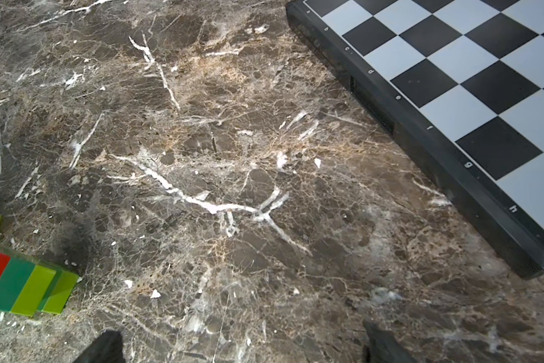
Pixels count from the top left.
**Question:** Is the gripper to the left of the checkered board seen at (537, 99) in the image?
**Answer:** yes

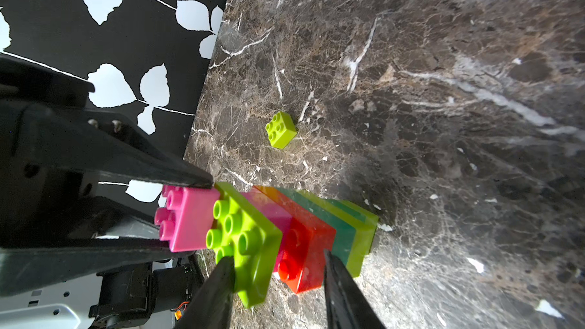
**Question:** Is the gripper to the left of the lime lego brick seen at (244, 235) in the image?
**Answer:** no

